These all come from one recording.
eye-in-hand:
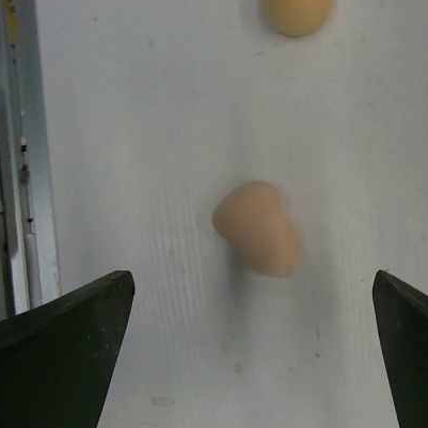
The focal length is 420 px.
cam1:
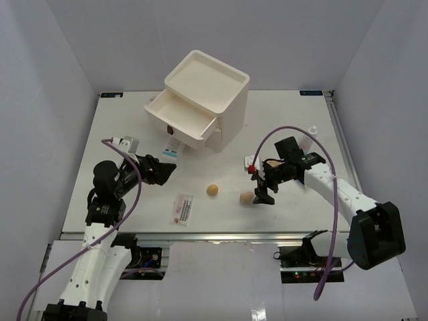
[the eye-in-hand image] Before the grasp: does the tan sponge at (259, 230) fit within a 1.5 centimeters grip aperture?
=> no
